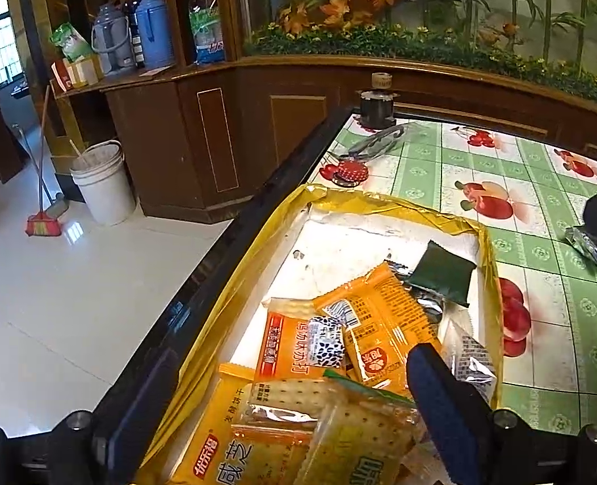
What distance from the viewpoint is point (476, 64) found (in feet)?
3.343

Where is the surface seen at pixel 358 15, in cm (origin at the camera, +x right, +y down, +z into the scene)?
(21.8, -80.8, 104.3)

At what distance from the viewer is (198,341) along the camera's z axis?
204 mm

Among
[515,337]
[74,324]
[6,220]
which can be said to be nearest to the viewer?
[515,337]

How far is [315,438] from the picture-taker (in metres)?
0.155

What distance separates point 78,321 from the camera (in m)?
1.217

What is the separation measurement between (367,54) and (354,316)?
3.854 feet

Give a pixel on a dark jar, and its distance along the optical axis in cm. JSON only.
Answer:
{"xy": [377, 107], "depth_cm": 53.3}

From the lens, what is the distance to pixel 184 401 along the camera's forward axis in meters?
0.189

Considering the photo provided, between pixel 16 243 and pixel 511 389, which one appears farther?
pixel 16 243

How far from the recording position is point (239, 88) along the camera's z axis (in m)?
1.309

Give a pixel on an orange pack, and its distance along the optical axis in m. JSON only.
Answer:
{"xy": [241, 456], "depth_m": 0.171}

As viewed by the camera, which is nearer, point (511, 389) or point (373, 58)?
point (511, 389)

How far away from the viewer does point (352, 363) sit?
20.7 cm

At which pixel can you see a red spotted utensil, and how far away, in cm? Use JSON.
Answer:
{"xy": [346, 172], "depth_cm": 42.1}

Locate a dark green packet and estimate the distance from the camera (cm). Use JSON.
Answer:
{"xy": [442, 271], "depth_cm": 26.4}

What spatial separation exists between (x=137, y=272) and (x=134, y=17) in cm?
114.9

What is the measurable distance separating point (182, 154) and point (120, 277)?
1.979 feet

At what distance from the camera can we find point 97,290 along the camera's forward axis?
135.1 centimetres

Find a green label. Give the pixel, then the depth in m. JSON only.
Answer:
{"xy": [343, 484], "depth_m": 0.139}

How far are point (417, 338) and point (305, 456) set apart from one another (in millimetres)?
104

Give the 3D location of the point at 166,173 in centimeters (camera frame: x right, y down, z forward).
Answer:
(-60.1, -31.8, 150.3)
